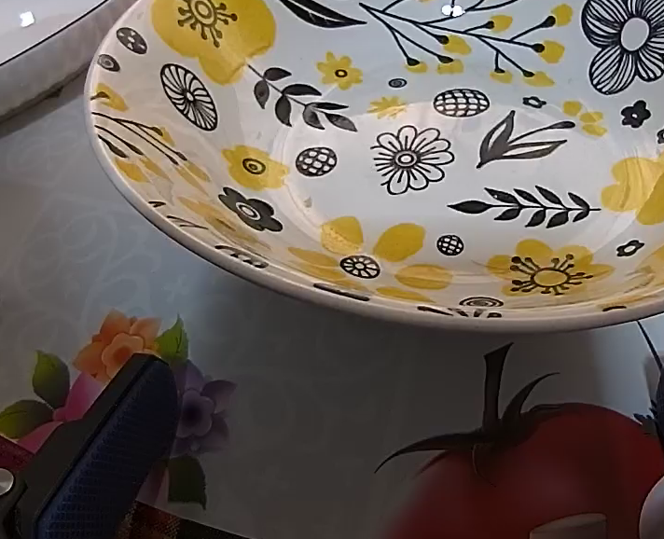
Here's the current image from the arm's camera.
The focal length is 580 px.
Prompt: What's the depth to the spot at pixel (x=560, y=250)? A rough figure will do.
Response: Roughly 13 cm.

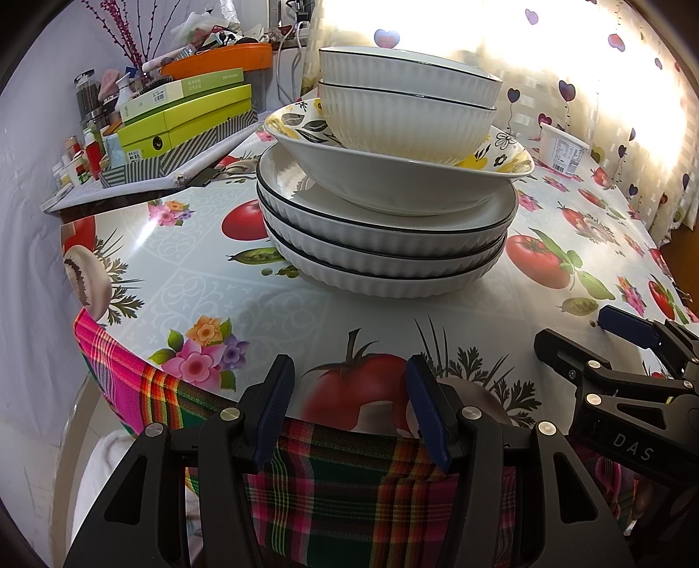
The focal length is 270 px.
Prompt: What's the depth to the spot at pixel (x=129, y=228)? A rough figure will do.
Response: Roughly 17 cm.

